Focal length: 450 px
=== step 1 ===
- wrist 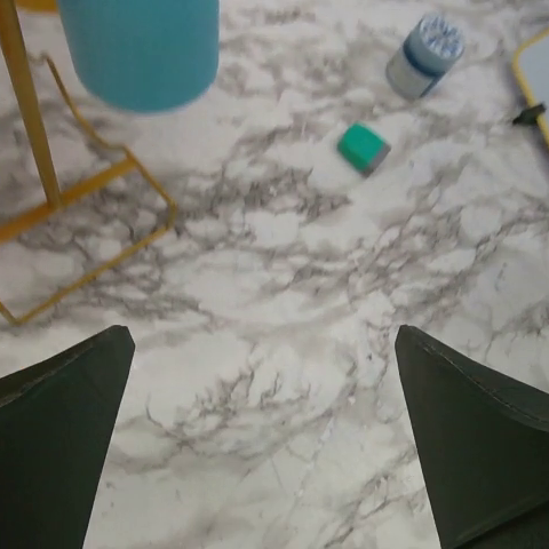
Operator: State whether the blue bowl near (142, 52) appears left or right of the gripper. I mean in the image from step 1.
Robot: left
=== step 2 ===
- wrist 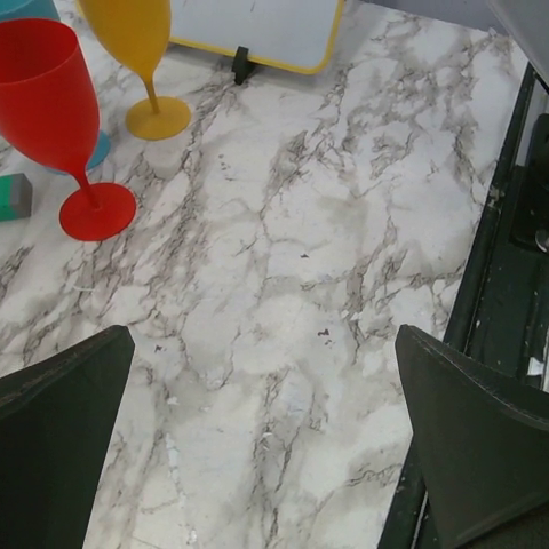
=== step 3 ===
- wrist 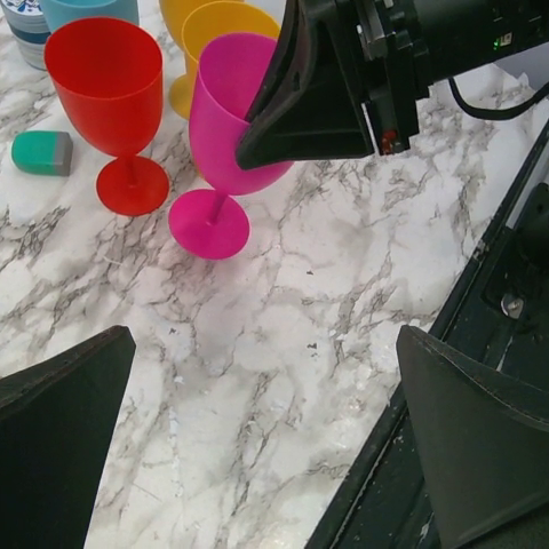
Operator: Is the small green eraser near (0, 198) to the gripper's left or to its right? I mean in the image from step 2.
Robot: left
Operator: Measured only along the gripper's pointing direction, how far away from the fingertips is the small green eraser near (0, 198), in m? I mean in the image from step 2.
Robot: around 0.252 metres
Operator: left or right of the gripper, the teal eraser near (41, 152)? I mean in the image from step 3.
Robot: left
